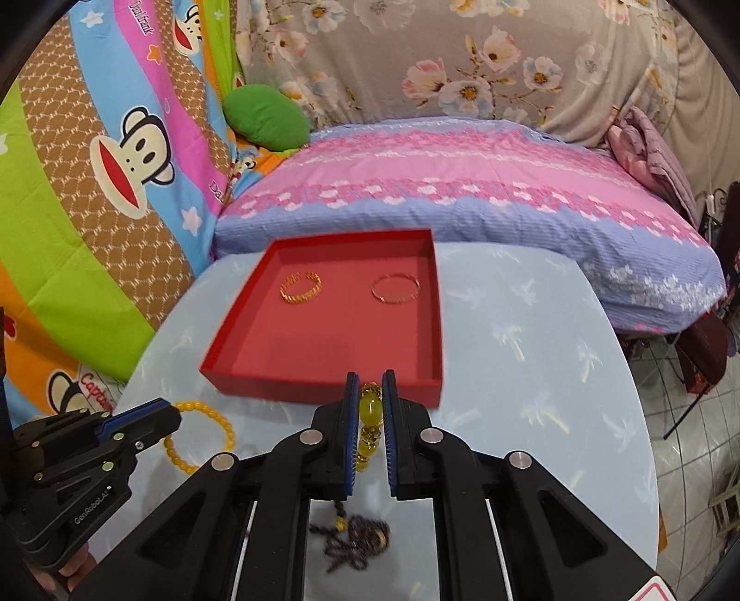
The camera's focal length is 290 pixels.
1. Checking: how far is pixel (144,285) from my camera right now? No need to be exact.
14 in
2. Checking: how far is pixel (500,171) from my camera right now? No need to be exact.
22 in
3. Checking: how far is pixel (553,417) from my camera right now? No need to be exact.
8 in
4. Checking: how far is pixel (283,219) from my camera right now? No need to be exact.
20 in
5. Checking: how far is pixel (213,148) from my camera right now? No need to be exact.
22 in
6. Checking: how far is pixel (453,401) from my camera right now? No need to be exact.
10 in
